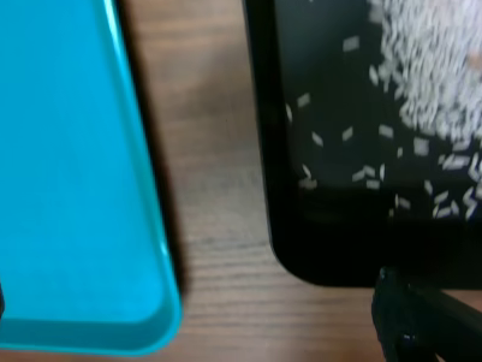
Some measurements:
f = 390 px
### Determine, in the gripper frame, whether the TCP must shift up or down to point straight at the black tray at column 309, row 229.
down

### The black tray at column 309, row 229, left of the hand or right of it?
right

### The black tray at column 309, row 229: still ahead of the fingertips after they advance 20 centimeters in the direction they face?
no

